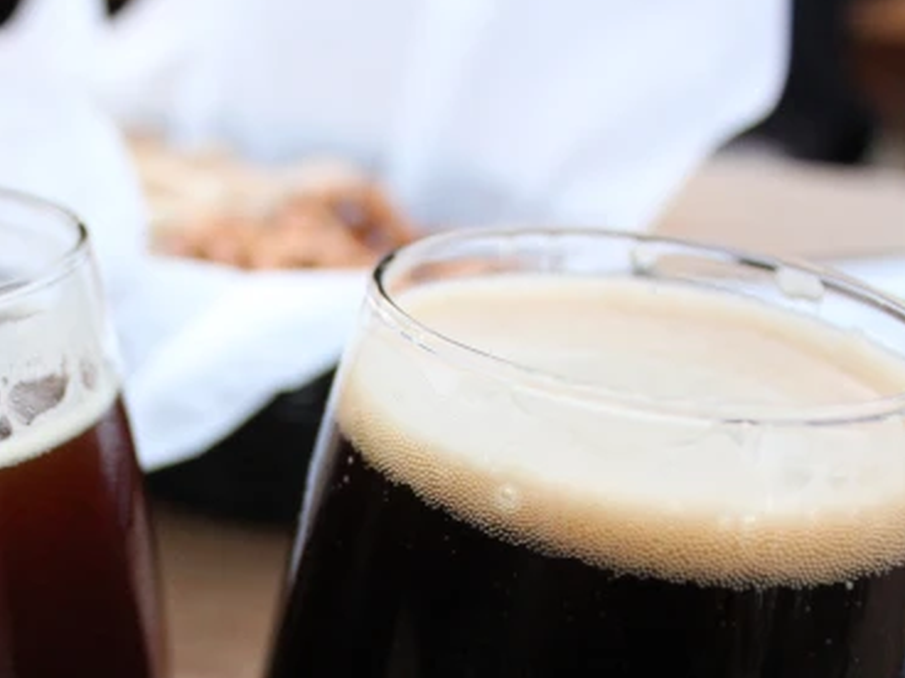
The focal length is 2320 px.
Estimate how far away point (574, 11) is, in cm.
57.8
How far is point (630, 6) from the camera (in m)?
0.574
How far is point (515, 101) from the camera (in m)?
0.594
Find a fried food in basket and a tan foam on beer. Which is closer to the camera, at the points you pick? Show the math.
Fried food in basket: pixel (266, 210), depth ≈ 59.0 cm
Tan foam on beer: pixel (650, 445), depth ≈ 27.5 cm
Depths: 27.5 < 59.0
Answer: tan foam on beer
